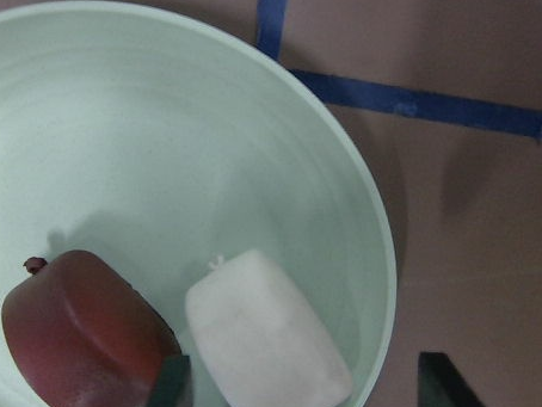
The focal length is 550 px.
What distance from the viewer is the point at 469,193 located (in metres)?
0.210

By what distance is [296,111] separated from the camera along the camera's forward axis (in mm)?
176

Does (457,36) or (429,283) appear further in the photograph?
(429,283)

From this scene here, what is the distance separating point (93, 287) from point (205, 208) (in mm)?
48

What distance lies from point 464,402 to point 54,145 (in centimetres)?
15.3

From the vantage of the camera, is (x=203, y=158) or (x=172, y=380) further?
(x=203, y=158)

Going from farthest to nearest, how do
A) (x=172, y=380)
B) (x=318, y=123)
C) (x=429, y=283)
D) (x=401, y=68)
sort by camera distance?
(x=429, y=283) → (x=401, y=68) → (x=318, y=123) → (x=172, y=380)

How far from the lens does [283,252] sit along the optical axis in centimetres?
21.0

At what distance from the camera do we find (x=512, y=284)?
0.727 feet

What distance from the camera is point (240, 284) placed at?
0.648 feet

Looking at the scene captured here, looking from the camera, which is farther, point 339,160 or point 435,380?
point 339,160

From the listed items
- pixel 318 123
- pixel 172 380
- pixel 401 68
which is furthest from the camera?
pixel 401 68

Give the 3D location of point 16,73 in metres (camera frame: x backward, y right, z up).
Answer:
(-0.179, -0.084, 0.043)

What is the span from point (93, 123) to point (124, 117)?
1.1 cm

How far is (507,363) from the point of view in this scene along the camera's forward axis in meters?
0.232

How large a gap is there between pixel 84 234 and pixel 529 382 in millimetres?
191

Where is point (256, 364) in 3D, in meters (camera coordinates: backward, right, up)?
(-0.187, -0.005, -0.054)

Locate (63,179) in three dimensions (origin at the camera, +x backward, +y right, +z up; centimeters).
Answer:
(-19.9, -7.5, 0.9)

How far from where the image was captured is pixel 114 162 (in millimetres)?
198

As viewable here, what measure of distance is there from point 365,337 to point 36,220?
128 millimetres

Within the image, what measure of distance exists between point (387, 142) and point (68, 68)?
114mm

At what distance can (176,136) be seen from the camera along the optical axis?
195 millimetres

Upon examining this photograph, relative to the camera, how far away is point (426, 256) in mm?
217
